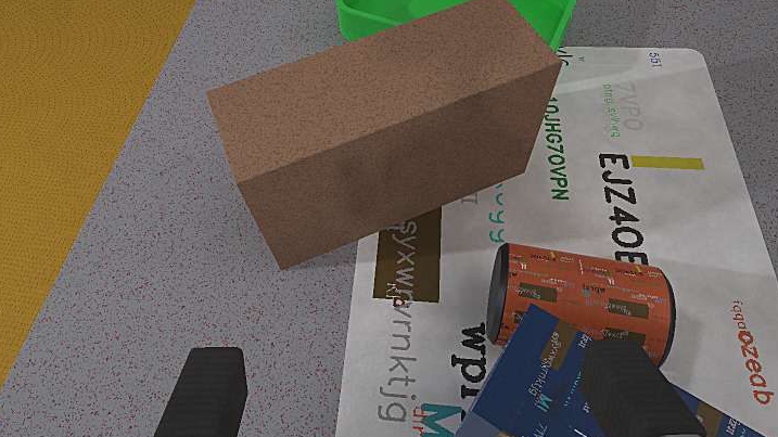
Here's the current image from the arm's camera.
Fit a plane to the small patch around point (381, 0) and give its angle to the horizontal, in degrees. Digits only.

0

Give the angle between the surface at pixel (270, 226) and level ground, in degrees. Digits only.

90

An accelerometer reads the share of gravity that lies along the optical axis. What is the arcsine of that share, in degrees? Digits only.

62

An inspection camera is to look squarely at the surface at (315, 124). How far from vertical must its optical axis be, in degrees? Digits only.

0

